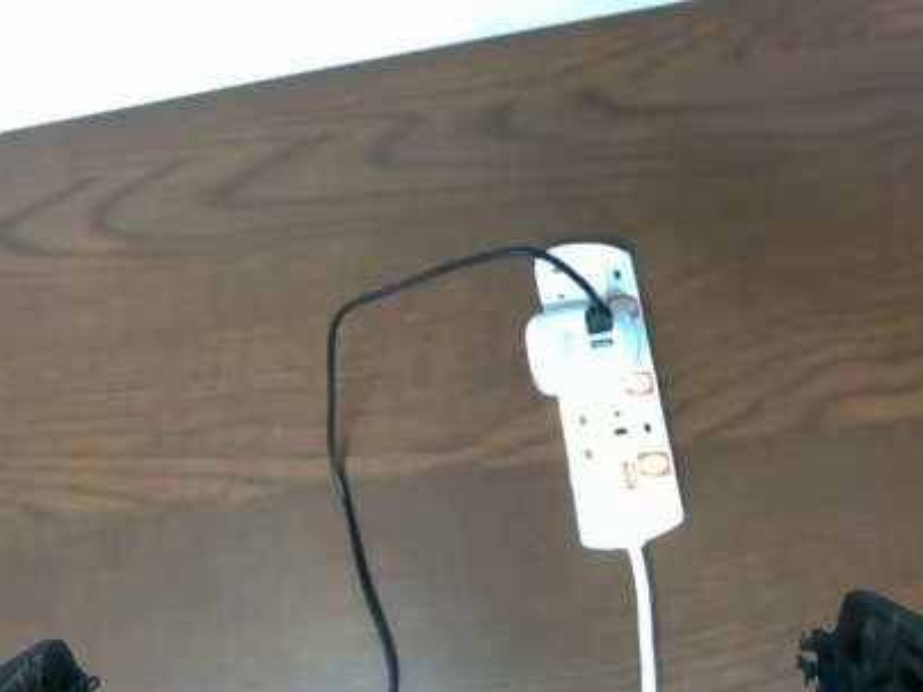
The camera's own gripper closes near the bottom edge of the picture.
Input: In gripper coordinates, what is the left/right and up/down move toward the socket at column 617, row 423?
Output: Right 4.7 in; down 5.4 in.
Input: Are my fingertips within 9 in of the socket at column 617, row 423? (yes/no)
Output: No.
